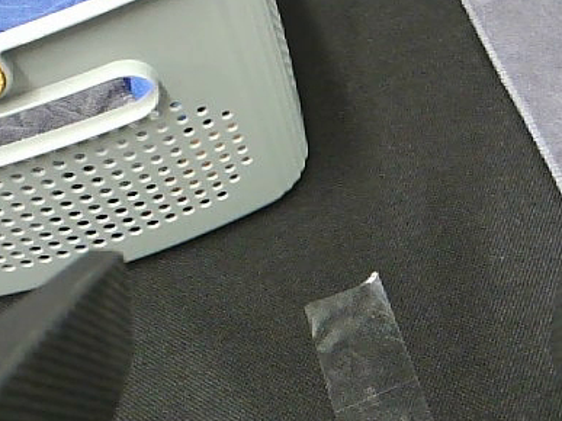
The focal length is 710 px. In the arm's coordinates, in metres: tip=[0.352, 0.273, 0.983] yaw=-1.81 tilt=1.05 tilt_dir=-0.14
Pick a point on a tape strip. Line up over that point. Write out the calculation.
Tape strip: at (373, 397)
Spot straight below the gripper: below the image
Error right in the image ≈ -0.019 m
Error up in the image ≈ 0.065 m
Image right, in the arm's axes = (cos(yaw), sin(yaw)) = (cos(-1.81), sin(-1.81)) = (-0.237, -0.972)
Image up, in the arm's axes = (-sin(yaw), cos(yaw)) = (0.972, -0.237)
Move = error right * image right + error up * image up = -0.019 * (-0.237, -0.972) + 0.065 * (0.972, -0.237) = (0.068, 0.003) m
New position = tip + move = (0.352, 0.273) + (0.068, 0.003) = (0.420, 0.276) m
Distance to move = sqrt(0.068^2 + 0.003^2) = 0.068 m
Lined up to begin with (within 0.02 m)? 0.068 >= 0.02, so no
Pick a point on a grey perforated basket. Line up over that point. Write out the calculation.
Grey perforated basket: at (169, 73)
Spot straight below the gripper: below the image
Error right in the image ≈ -0.096 m
Error up in the image ≈ 0.168 m
Image right, in the arm's axes = (cos(yaw), sin(yaw)) = (cos(-1.81), sin(-1.81)) = (-0.237, -0.972)
Image up, in the arm's axes = (-sin(yaw), cos(yaw)) = (0.972, -0.237)
Move = error right * image right + error up * image up = -0.096 * (-0.237, -0.972) + 0.168 * (0.972, -0.237) = (0.186, 0.053) m
New position = tip + move = (0.352, 0.273) + (0.186, 0.053) = (0.538, 0.326) m
Distance to move = sqrt(0.186^2 + 0.053^2) = 0.193 m
Lined up to begin with (within 0.02 m)? 0.193 >= 0.02, so no
